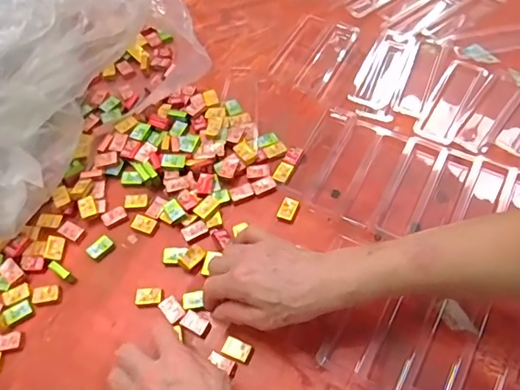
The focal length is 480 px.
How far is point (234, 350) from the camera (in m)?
0.44
